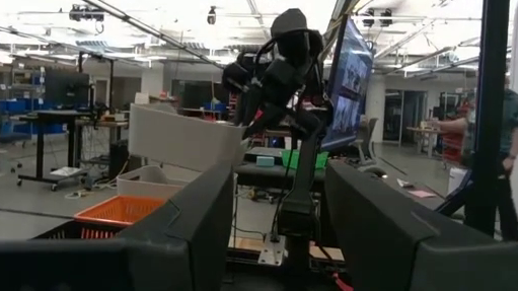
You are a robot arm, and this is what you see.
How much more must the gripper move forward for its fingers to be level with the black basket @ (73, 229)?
Approximately 25.3 cm.
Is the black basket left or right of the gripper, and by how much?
About 24.4 cm left.
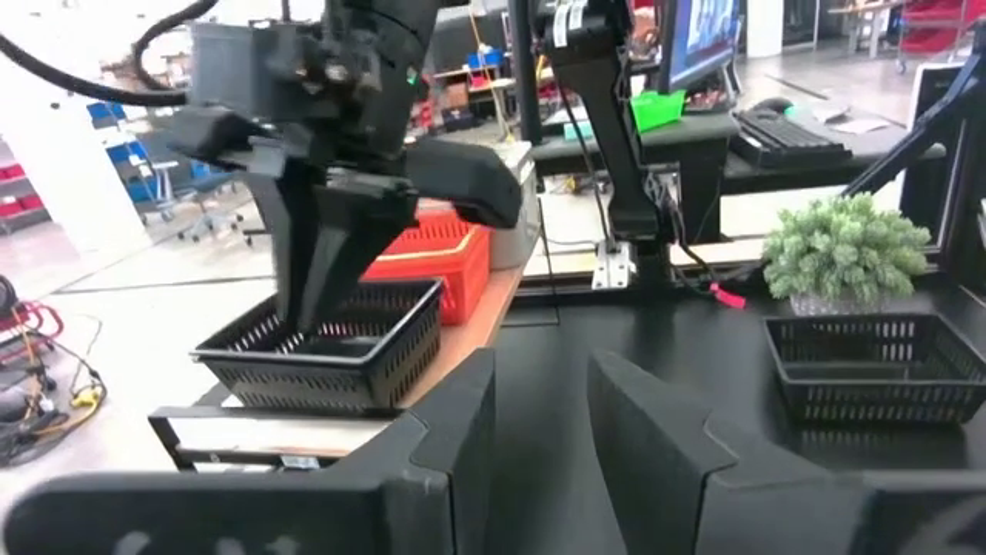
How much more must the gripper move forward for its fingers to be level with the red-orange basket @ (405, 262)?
Approximately 28.8 cm.
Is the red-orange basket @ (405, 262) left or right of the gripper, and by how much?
About 8.5 cm left.
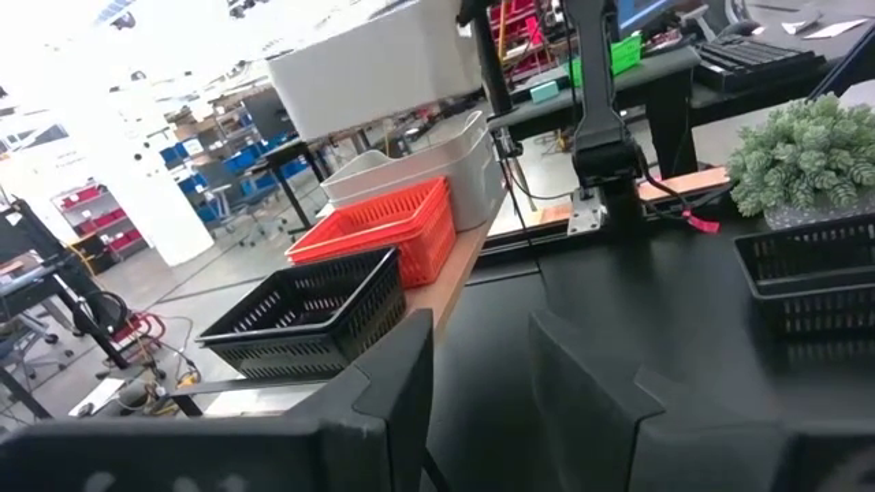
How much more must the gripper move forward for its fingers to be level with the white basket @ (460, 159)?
Approximately 37.9 cm.
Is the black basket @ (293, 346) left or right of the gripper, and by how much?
About 12.0 cm left.
